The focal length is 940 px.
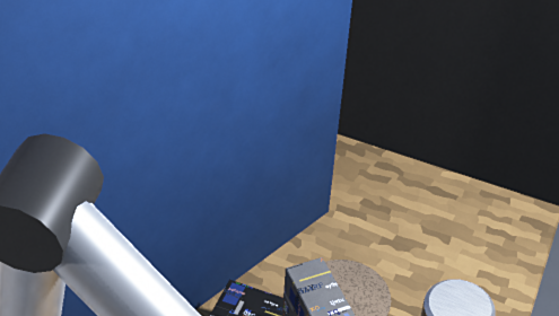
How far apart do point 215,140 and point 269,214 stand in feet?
0.569

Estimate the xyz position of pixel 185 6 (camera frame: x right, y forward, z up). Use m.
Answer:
(-0.072, 0.724, 0.117)

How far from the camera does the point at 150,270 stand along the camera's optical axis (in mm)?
548

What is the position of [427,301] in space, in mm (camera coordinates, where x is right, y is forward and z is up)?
(136, 858, -132)

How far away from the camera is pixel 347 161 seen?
1.160 m

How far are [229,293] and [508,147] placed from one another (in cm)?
68.7

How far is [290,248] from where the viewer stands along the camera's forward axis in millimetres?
1056

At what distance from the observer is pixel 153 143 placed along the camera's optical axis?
2.579 ft

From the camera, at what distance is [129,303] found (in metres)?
0.534

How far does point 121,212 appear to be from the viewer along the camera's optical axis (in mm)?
805

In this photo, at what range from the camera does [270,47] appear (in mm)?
836

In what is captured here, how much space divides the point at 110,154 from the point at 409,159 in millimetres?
510

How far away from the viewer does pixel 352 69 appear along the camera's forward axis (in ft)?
4.886

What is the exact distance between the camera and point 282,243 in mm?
1056

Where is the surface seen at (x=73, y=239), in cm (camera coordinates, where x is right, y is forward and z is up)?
(-11.5, 53.0, -4.6)
